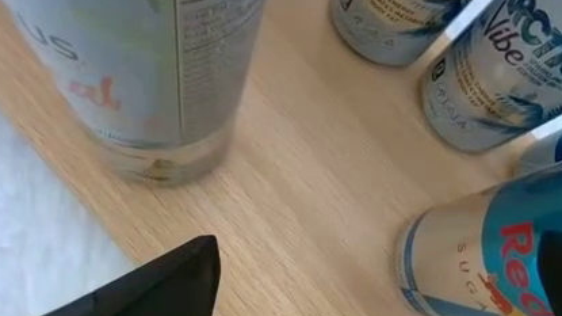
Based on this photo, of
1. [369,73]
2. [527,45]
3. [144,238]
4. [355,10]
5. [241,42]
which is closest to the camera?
[241,42]

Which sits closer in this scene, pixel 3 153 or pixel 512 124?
pixel 512 124

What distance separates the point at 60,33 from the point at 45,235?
0.492 feet

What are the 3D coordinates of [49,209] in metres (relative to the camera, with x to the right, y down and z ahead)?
(-0.105, 0.024, 0.214)

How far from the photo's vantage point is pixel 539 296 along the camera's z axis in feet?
0.347

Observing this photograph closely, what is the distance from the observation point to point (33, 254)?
8.13 inches

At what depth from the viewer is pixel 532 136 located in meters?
0.221

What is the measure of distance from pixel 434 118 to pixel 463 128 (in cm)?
1.6

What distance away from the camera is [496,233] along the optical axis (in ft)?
0.402

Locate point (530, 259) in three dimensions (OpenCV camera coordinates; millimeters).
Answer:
(66, 27, 108)

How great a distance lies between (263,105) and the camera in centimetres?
20.4

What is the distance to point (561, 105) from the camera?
0.160 m

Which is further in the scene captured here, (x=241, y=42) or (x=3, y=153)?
(x=3, y=153)

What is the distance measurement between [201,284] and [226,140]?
0.082m

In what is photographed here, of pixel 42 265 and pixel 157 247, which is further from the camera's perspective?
pixel 42 265

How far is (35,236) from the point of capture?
0.209 meters

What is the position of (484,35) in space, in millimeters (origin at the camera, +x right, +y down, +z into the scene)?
(80, -48, 167)

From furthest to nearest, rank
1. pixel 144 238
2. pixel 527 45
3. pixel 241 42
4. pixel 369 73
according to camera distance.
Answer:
pixel 369 73, pixel 144 238, pixel 527 45, pixel 241 42

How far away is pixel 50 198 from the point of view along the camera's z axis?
216 millimetres

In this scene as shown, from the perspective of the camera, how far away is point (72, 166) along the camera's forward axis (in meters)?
0.180

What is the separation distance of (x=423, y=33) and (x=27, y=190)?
0.632ft

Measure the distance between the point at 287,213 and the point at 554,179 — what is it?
0.355 feet
